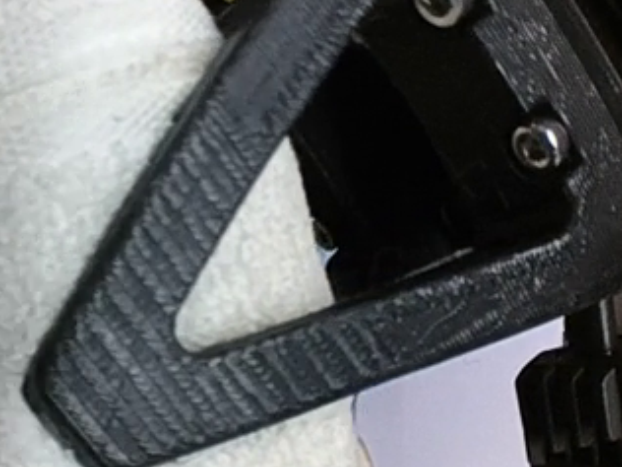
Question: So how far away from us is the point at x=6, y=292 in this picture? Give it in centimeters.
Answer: Approx. 6 centimeters

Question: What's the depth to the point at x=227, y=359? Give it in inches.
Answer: Approx. 3 inches

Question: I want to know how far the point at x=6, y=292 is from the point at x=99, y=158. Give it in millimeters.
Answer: Approx. 17 millimeters

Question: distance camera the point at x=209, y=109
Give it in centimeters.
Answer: Approx. 7 centimeters

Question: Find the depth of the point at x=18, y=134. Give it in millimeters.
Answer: Approx. 62 millimeters

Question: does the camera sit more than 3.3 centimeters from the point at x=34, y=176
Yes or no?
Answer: Yes

